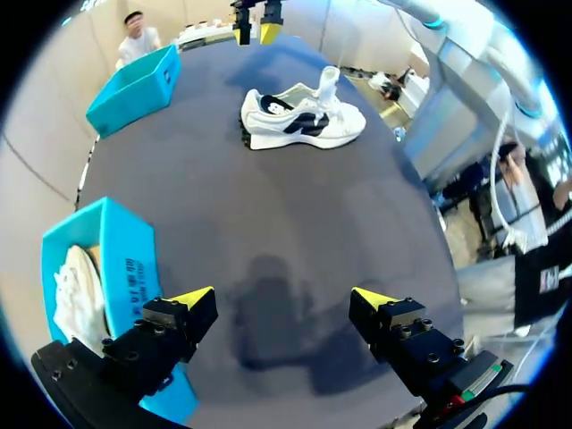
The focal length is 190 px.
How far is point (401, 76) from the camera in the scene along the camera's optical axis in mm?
1824

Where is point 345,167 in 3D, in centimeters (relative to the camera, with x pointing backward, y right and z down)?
(-38.8, 13.4, -11.2)

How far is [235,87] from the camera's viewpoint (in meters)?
0.475

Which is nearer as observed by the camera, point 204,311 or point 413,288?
point 204,311

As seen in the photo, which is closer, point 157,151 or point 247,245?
point 247,245

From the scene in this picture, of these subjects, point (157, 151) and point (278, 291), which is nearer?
point (278, 291)

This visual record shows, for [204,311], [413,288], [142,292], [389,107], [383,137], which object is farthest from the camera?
[389,107]

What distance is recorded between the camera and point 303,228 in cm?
33.4

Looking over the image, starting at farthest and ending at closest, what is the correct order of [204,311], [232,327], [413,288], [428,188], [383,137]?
[428,188] → [383,137] → [413,288] → [232,327] → [204,311]

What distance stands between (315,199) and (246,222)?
0.137 meters

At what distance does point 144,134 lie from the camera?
1.296 feet

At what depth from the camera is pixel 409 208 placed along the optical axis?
0.366 metres

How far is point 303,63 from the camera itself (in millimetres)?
572

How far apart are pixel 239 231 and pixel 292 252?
100 mm

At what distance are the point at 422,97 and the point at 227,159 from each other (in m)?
2.364

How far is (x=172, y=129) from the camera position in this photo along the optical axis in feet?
1.317

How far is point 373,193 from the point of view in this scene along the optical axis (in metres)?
0.371

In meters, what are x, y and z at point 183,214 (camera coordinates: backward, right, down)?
(-0.326, -0.192, -0.008)

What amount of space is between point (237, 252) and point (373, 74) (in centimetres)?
310.9

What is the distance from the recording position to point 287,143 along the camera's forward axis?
384mm

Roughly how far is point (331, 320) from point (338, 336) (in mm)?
35

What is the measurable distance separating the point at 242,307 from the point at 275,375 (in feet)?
0.461

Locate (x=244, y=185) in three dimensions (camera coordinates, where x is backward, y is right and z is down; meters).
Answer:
(-0.355, -0.076, -0.064)
